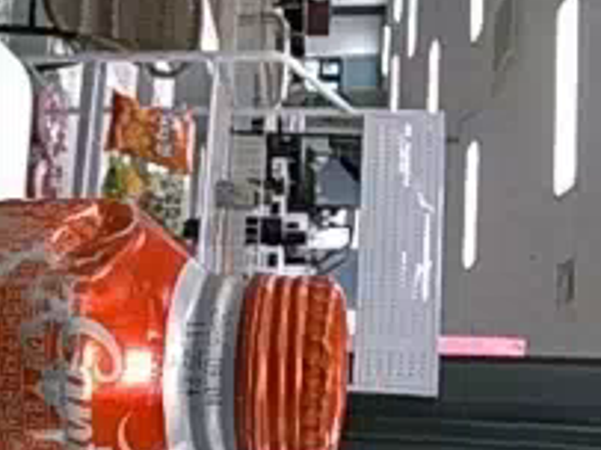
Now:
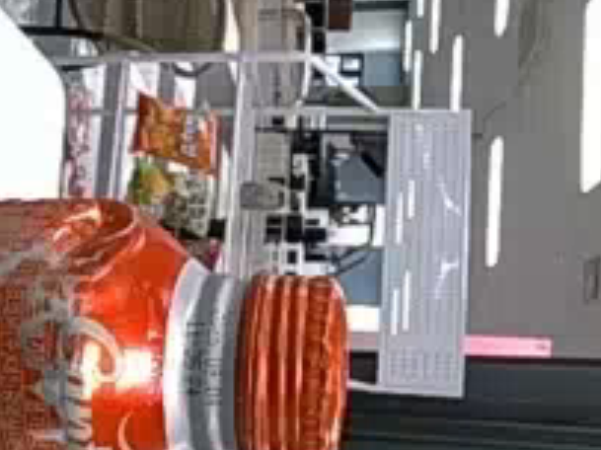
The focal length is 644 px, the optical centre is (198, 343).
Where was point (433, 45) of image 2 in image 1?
[410, 49]
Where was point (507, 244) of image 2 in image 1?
[483, 245]
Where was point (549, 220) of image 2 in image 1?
[524, 223]
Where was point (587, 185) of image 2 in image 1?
[560, 189]
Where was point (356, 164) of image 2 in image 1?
[335, 167]
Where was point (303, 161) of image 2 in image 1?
[283, 165]
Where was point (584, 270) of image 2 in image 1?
[558, 273]
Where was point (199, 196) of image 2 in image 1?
[175, 196]
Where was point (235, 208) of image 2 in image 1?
[209, 208]
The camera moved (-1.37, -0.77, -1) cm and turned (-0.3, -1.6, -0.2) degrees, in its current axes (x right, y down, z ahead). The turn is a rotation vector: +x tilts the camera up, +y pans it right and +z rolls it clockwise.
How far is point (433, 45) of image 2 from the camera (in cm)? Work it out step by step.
Same point in image 1: (410, 49)
Lens distortion: small
Without the rotation = (410, 49) rotated by (0.3, 1.6, 0.2) degrees = (432, 43)
Disparity in y = 43 - 45 = -2 px, too small to triangulate
Depth ≈ 797.3 cm
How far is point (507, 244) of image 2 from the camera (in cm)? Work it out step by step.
Same point in image 1: (483, 245)
Lens distortion: small
Without the rotation = (483, 245) rotated by (0.3, 1.6, 0.2) degrees = (505, 241)
Disparity in y = 241 - 244 = -3 px, too small to triangulate
Depth ≈ 547.6 cm
